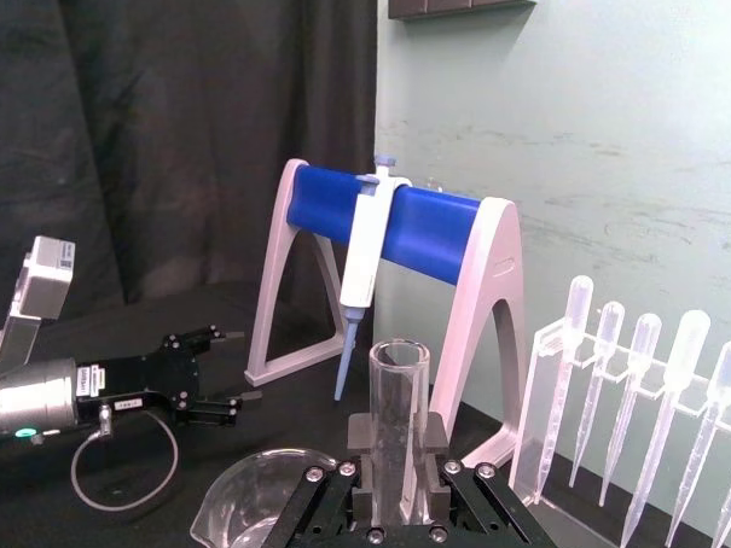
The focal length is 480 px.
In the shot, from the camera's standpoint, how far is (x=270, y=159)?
86.9 centimetres

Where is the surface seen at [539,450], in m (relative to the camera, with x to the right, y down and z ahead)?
(0.142, 0.145, 0.387)

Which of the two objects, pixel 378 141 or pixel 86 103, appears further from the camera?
pixel 378 141

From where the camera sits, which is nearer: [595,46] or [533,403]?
[533,403]

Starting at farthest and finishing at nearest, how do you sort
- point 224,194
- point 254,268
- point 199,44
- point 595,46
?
point 254,268, point 224,194, point 199,44, point 595,46

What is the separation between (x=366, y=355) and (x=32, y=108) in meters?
0.568

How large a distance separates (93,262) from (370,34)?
2.005 ft

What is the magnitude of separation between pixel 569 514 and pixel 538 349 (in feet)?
0.558

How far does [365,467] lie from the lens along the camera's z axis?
0.458 feet

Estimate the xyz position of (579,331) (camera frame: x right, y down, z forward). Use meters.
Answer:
(0.155, 0.042, 0.345)

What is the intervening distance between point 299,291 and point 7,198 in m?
0.542

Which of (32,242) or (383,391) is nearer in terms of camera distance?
(383,391)

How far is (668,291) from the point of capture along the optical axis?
0.660 meters

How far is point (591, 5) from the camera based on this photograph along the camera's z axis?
0.636m

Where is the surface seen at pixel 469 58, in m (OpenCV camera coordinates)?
(0.172, -0.357, 0.788)

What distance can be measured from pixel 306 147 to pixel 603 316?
683 millimetres

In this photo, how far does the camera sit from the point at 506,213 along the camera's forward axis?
1.177 ft

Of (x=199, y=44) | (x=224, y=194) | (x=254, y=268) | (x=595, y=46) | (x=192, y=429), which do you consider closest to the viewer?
(x=192, y=429)

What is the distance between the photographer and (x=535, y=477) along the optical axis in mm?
402

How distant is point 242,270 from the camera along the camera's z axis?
3.068 ft

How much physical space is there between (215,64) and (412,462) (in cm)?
79.4

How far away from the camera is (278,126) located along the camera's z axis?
856mm

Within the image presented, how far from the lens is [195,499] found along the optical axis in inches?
17.04
